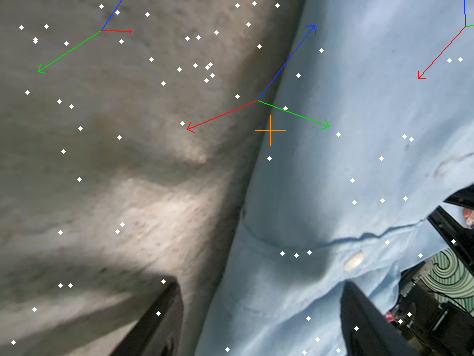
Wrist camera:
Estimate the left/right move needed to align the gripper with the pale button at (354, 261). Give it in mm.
About 40 millimeters to the right, I think.
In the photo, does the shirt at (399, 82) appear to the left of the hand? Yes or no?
no
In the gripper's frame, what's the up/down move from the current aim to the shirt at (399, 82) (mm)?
Estimate: 70 millimeters up.
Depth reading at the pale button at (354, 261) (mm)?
The camera is 108 millimeters from the pale button at (354, 261).
